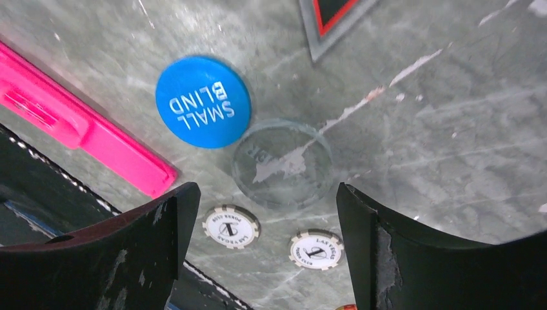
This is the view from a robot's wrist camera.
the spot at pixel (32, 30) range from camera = 0.140 m.
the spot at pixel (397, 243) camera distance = 0.075 m.
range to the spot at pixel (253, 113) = 0.149 m.
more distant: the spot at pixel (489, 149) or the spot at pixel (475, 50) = The spot at pixel (489, 149).
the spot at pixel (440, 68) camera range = 0.126 m.
